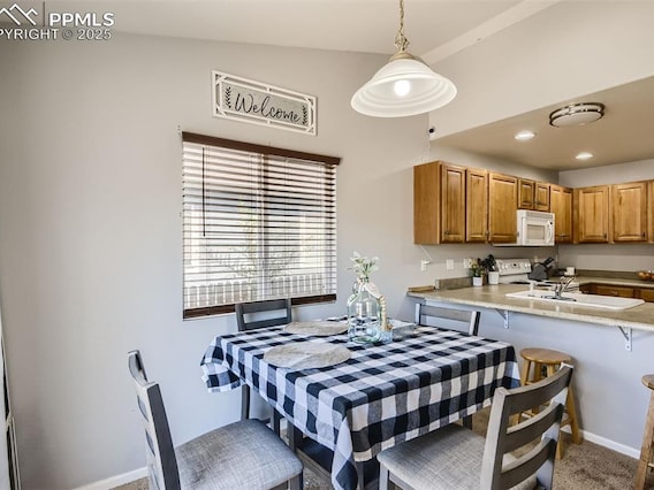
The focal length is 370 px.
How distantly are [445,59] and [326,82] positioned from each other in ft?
3.94

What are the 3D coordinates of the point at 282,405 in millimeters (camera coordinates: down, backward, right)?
(619, -1419, -169)

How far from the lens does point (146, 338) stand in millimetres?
2178

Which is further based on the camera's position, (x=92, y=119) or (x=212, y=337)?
(x=212, y=337)

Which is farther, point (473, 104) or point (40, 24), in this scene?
point (473, 104)

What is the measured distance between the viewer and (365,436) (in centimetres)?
121

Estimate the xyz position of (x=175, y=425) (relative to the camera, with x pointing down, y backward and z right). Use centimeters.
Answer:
(111, -229, -93)

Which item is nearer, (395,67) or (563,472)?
(395,67)

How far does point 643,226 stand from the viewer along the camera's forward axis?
4080 millimetres

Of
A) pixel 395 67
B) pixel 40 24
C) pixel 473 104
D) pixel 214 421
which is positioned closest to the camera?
pixel 395 67

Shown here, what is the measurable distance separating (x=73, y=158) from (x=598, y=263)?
227 inches

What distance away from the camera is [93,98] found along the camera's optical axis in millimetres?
2039

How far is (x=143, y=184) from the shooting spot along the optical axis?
2174 millimetres

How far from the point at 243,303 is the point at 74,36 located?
5.73ft

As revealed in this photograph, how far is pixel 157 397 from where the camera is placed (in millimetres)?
1152

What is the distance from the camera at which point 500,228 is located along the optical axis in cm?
379

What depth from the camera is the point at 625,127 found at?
301cm

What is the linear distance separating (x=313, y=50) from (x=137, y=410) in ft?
8.92

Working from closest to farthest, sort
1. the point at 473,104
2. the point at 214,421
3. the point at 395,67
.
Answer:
the point at 395,67 → the point at 214,421 → the point at 473,104

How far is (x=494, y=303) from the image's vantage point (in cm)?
282

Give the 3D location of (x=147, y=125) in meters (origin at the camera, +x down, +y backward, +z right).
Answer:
(-0.70, -2.19, -1.05)

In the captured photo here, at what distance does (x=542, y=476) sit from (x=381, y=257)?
6.94 ft

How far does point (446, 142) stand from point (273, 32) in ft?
6.19
